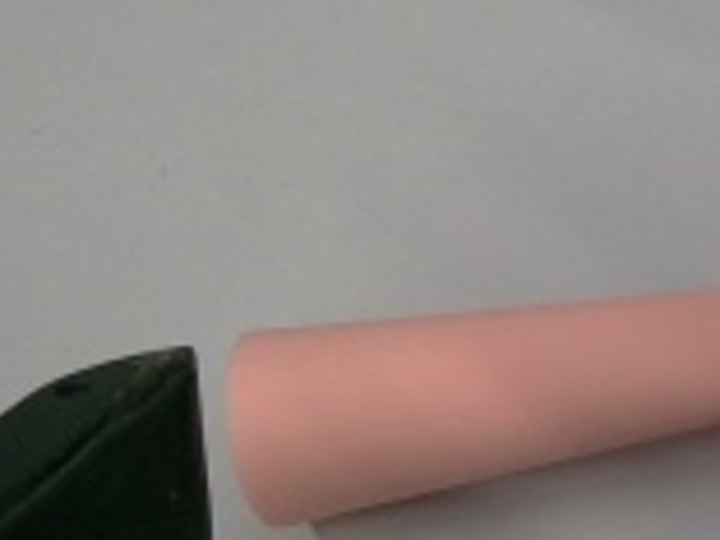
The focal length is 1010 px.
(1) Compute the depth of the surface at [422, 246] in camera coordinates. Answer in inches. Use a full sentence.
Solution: The surface at [422, 246] lies at roughly 7.8 inches from the camera.
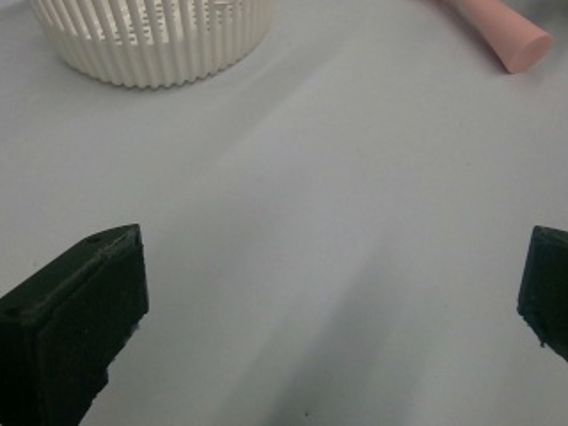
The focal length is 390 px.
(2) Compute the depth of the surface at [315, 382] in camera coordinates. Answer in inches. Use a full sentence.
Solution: The surface at [315, 382] lies at roughly 5.8 inches from the camera.
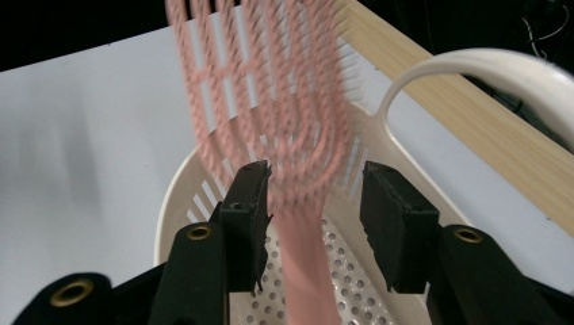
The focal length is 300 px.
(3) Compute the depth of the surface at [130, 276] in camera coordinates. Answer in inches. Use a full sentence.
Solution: The surface at [130, 276] lies at roughly 7.9 inches from the camera.
